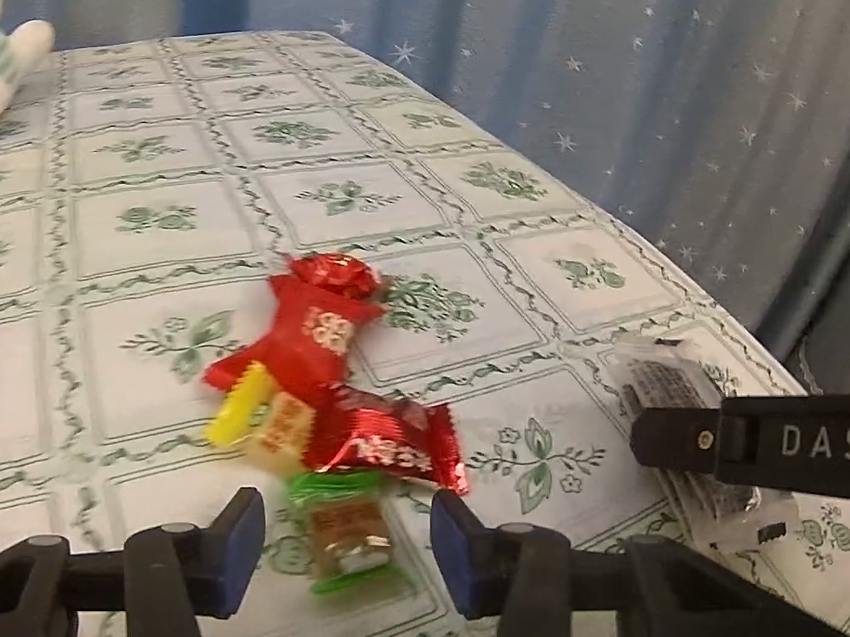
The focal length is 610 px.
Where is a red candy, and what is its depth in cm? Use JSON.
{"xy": [405, 439], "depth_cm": 18.5}
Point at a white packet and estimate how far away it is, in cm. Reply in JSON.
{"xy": [658, 373], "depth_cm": 19.4}
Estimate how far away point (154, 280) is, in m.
0.249
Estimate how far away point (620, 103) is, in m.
0.698
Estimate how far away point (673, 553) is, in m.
0.084
